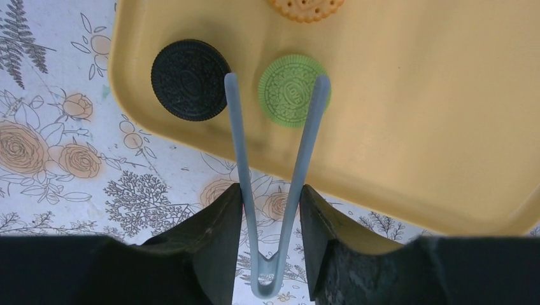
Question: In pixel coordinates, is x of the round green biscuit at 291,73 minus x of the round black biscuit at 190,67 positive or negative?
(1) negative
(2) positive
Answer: (2) positive

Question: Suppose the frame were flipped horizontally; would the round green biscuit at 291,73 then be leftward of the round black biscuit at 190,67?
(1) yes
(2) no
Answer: (1) yes

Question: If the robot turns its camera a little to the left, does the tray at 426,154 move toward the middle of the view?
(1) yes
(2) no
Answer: (2) no

